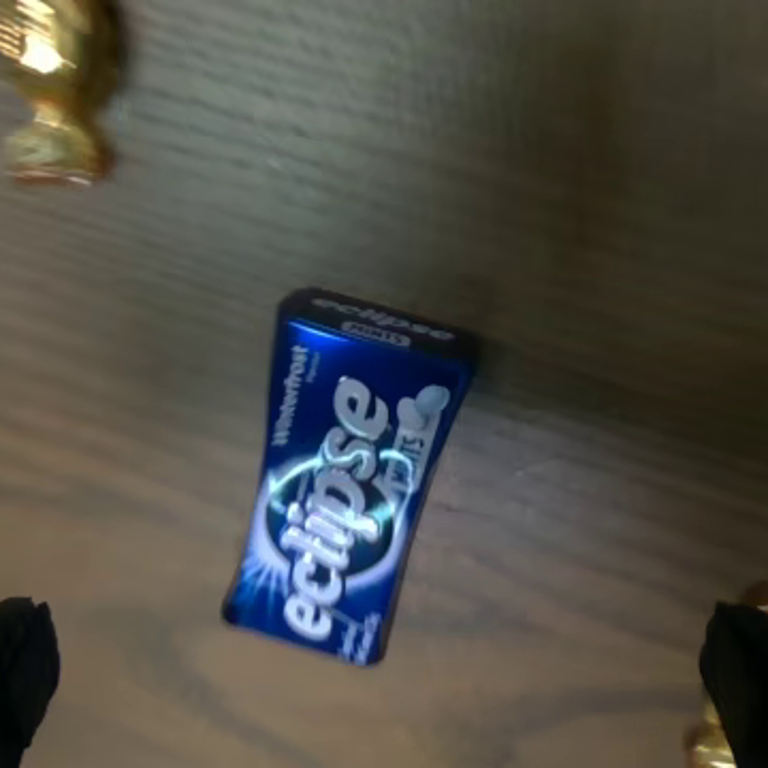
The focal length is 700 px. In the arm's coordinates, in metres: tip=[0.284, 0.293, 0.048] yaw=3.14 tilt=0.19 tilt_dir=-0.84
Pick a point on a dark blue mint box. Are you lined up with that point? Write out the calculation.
Dark blue mint box: at (374, 365)
Going straight down, the gripper lands at: (423, 449)
Error right in the picture: about -0.011 m
Error up in the picture: about 0.018 m
Picture right, in the arm's axes = (cos(yaw), sin(yaw)) = (cos(3.14), sin(3.14)) = (-1.000, 0.002)
Picture up, in the arm's axes = (-sin(yaw), cos(yaw)) = (-0.002, -1.000)
Move = error right * picture right + error up * picture up = -0.011 * (-1.000, 0.002) + 0.018 * (-0.002, -1.000) = (0.011, -0.018) m
Goal = tip + move = (0.284, 0.293) + (0.011, -0.018) = (0.295, 0.275) m
Length of the move = sqrt(0.011^2 + (-0.018)^2) = 0.021 m
Lined up (within 0.02 m)? 0.021 >= 0.02, so no
